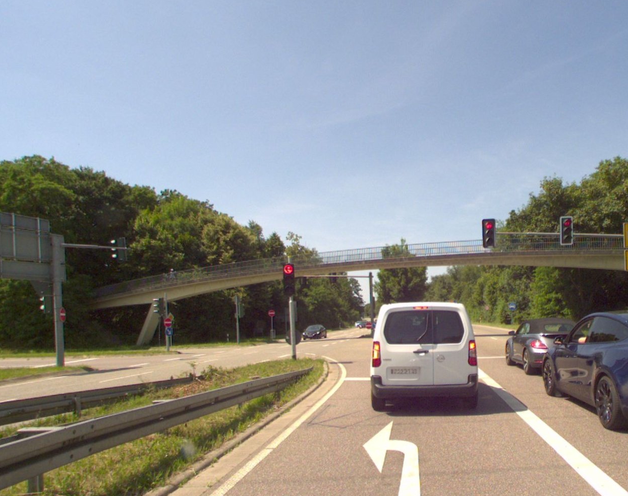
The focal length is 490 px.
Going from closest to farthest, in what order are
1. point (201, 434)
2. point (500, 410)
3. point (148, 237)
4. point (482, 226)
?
point (201, 434) < point (500, 410) < point (482, 226) < point (148, 237)

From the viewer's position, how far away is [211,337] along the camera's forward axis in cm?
5684

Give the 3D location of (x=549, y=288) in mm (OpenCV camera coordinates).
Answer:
(22890, 3668, 44225)

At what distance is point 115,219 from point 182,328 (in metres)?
13.9

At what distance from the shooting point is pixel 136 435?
16.7ft

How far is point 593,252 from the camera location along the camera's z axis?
31233 mm

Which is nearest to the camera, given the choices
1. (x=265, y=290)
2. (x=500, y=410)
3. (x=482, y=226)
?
(x=500, y=410)

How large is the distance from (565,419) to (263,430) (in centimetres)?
431

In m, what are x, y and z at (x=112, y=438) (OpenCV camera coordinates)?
(-1.80, 1.75, 4.76)

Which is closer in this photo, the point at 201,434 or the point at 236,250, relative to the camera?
the point at 201,434

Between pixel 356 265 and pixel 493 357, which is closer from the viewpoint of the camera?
pixel 493 357

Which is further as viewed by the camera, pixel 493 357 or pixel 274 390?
pixel 493 357

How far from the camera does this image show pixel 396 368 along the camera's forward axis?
7.55 metres

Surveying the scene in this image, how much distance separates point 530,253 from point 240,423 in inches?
1242

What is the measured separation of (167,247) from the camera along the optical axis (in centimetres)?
5935

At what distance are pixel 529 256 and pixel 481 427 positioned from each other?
103ft

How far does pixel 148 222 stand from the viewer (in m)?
59.9

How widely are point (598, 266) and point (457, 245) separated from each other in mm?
10362

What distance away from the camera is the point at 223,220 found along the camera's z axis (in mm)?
65273

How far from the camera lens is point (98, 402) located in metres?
9.17

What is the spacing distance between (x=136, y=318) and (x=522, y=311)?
43830 mm

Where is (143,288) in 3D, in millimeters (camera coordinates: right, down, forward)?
(-15720, 4147, 51008)

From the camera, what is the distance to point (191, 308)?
5508cm
